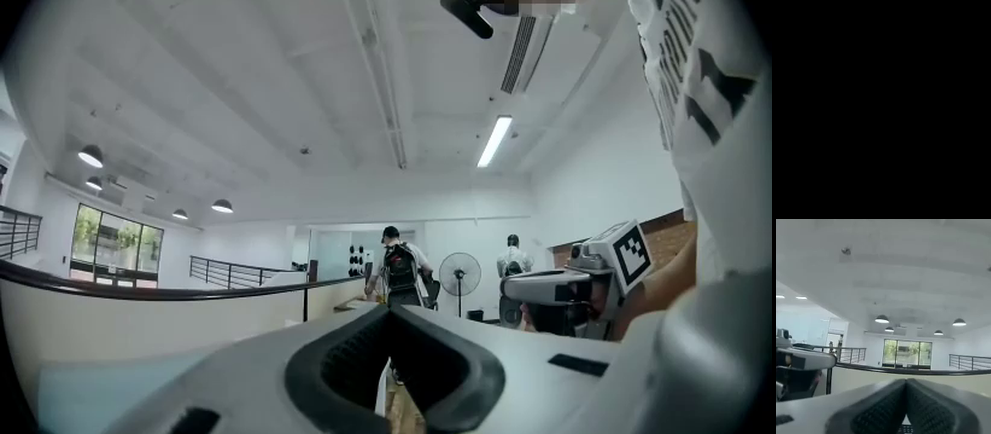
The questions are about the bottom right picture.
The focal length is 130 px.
camera depth of the point at 832,301: 15.2ft.
camera depth of the point at 893,271: 12.7ft.
camera depth of the point at 844,385: 3.8ft.
camera depth of the point at 977,266: 9.3ft.
camera depth of the point at 952,246: 8.1ft.
